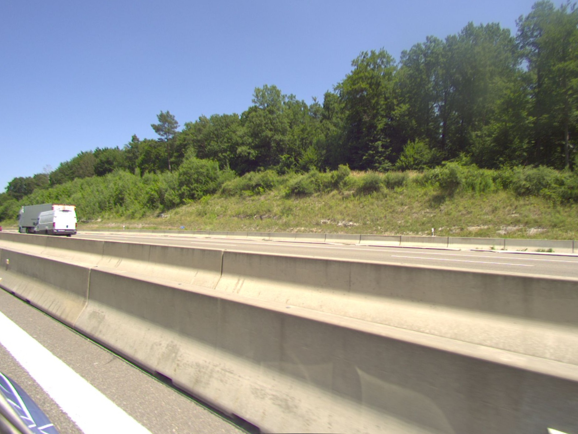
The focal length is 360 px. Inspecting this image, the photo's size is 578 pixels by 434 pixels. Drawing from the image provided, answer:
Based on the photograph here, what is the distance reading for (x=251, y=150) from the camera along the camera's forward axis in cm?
7074

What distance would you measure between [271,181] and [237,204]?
6441 mm

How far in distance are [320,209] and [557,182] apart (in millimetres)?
22548

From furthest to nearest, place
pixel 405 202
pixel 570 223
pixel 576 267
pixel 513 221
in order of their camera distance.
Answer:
pixel 405 202 → pixel 513 221 → pixel 570 223 → pixel 576 267

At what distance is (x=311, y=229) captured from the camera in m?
38.5

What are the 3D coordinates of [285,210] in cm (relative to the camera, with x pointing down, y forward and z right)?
(-81, 4490, -40)

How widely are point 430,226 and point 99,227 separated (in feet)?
228

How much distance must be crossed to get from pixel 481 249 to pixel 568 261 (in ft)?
24.0

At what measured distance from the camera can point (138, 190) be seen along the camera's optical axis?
8024 cm

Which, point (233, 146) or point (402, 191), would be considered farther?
point (233, 146)

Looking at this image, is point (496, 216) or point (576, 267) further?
point (496, 216)

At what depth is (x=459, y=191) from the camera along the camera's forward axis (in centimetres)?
3250

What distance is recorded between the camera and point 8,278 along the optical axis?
26.2 feet

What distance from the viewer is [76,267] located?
1163 cm

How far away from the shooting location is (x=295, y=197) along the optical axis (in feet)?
158

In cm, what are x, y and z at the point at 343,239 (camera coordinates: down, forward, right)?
(186, 3050, 467)

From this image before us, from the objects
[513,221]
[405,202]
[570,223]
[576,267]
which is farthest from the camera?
[405,202]

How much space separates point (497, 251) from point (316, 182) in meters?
27.5

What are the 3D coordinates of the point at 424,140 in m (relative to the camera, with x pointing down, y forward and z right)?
(-11.10, 53.30, 20.26)

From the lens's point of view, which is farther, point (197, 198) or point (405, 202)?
point (197, 198)

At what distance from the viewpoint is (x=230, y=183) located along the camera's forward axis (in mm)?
60146

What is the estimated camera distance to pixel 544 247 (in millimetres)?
21151

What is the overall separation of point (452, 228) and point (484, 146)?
22.6 meters
